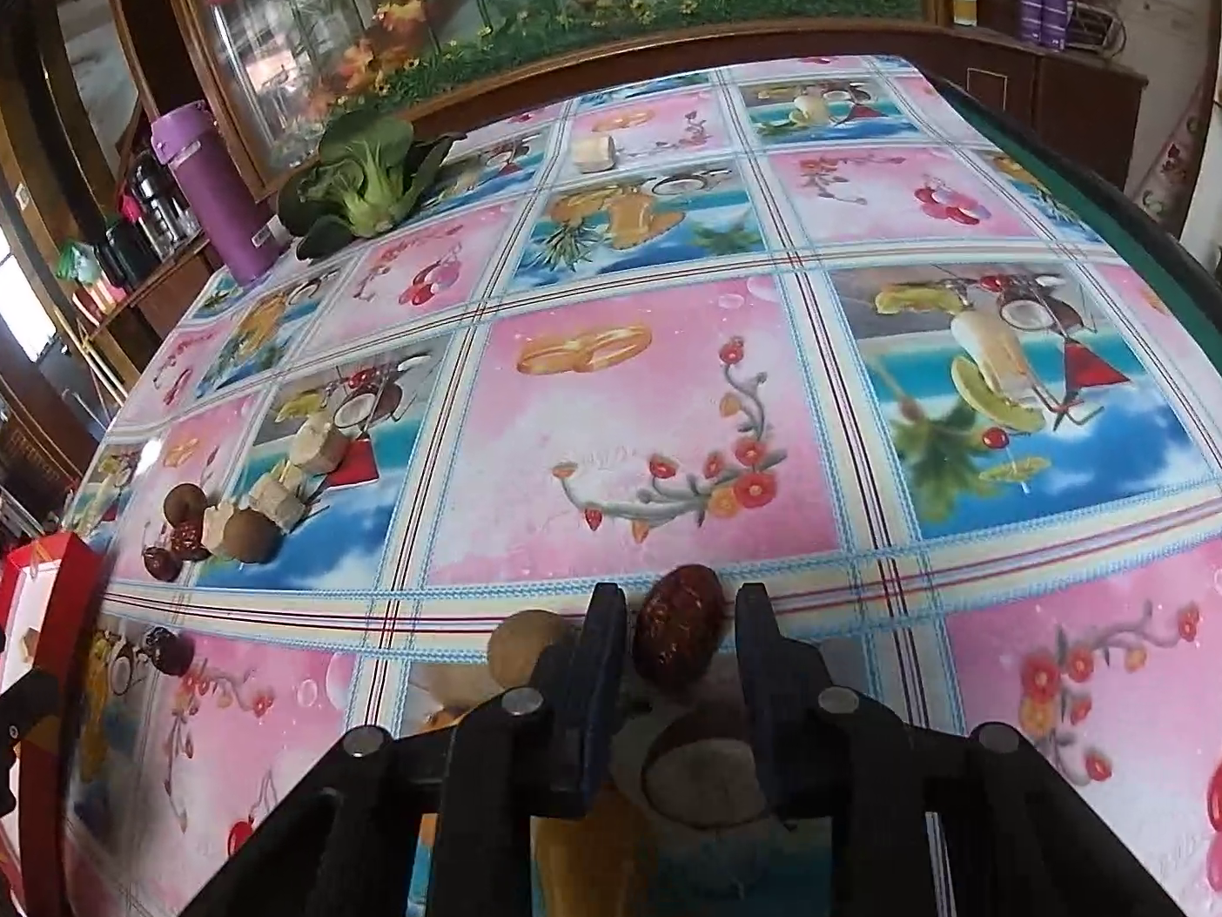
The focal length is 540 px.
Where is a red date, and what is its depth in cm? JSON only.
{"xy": [678, 625], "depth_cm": 11.5}
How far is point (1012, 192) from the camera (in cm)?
24.2
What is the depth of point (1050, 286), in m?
0.185
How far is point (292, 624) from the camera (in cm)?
14.5
